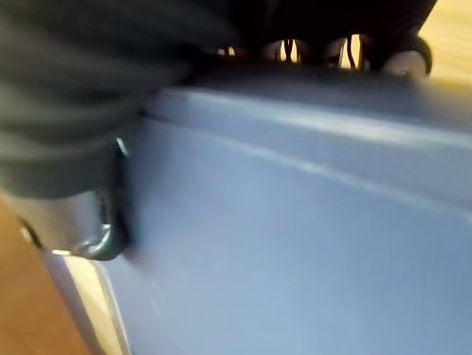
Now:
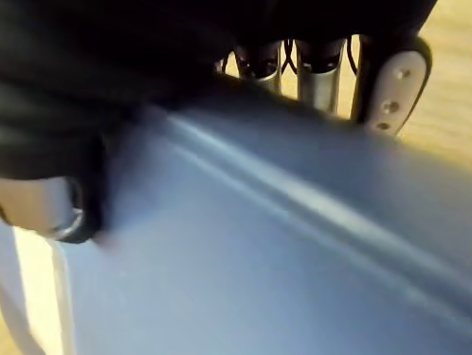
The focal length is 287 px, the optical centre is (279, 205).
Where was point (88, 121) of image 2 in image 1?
on the gripper
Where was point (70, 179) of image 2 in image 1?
on the gripper
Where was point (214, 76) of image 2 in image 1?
on the gripper
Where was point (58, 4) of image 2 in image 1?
on the gripper
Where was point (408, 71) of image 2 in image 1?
on the gripper
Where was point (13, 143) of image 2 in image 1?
on the gripper
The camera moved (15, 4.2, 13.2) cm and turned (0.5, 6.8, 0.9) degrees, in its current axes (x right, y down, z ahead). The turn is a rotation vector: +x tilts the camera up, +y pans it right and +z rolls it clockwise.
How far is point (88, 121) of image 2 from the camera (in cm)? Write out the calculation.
Same point in image 1: it moves with the camera, so can't triangulate
Depth by eye ≈ 6.8 cm
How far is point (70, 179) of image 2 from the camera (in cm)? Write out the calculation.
Same point in image 1: it moves with the camera, so can't triangulate
Depth by eye ≈ 8.1 cm
